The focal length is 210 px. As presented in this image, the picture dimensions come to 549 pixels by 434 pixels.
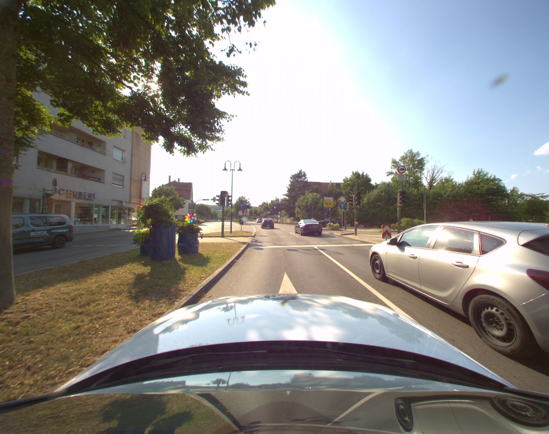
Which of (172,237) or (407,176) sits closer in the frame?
(172,237)

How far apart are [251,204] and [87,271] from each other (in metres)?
54.7

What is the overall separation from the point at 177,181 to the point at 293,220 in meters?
37.9

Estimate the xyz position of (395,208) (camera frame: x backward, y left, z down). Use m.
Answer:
(-30.82, -17.51, -1.04)

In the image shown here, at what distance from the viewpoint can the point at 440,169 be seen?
52297 mm

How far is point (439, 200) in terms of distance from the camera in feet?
92.6

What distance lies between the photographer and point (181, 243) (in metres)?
8.05

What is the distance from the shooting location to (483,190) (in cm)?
2494

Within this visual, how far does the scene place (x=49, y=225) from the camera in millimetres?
10215

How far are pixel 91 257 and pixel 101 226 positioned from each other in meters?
15.3

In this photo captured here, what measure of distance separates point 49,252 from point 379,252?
14.0 meters

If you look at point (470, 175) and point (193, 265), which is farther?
point (470, 175)

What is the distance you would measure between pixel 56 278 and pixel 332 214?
1457 inches

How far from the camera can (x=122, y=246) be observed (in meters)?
11.3

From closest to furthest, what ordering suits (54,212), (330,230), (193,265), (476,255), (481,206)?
(476,255)
(193,265)
(54,212)
(330,230)
(481,206)

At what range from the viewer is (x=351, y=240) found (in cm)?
1319

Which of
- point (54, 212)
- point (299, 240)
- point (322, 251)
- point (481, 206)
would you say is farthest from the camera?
point (481, 206)

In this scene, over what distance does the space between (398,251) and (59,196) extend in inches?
900

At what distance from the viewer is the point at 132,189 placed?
77.8ft

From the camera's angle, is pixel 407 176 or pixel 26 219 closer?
pixel 26 219

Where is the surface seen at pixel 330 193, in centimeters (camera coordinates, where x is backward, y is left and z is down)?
(-5662, -1437, -616)

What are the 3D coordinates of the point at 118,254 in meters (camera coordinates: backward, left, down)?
(-7.85, 6.12, 1.46)

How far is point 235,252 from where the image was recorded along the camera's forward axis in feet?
28.1
